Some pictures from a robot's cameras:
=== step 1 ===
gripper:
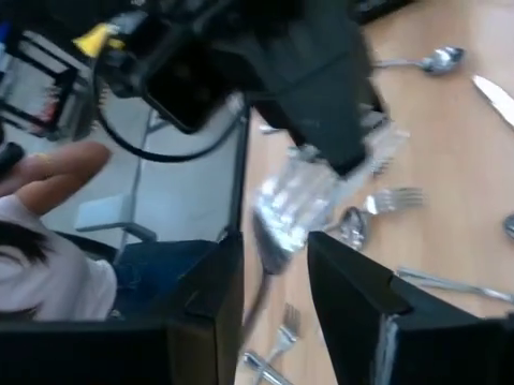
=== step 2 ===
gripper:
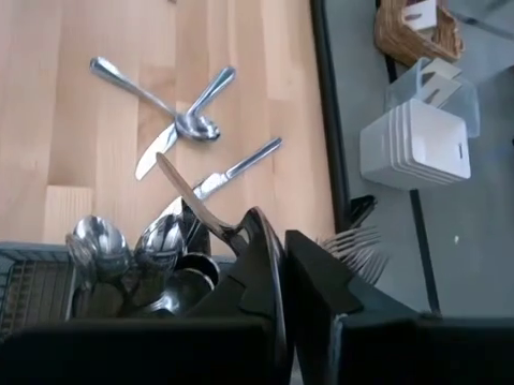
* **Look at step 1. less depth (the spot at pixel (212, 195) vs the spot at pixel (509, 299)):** the spot at pixel (509, 299)
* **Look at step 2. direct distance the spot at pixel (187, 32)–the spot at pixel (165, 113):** 13.1 cm
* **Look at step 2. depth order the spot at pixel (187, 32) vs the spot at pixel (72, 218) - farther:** the spot at pixel (187, 32)
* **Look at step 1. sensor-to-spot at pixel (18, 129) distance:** 353.9 cm
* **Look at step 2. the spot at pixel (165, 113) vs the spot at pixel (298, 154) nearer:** the spot at pixel (165, 113)
